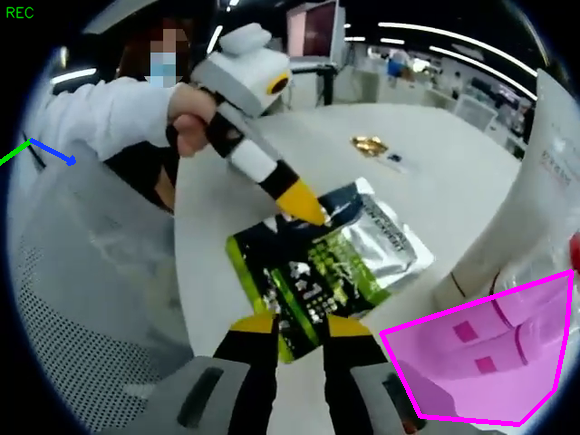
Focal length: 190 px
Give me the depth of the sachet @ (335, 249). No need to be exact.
16 cm
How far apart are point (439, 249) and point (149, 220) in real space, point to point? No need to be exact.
33 cm
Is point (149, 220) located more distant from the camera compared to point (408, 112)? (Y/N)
N
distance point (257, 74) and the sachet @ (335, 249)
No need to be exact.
16 cm
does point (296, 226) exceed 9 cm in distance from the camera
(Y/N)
Y
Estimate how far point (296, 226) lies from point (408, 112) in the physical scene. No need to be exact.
63 cm
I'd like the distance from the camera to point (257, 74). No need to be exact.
11 cm
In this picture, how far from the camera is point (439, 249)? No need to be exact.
16 cm
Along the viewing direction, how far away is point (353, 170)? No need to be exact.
25 cm
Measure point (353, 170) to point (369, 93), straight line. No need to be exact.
337 cm
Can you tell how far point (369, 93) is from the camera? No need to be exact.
257 cm
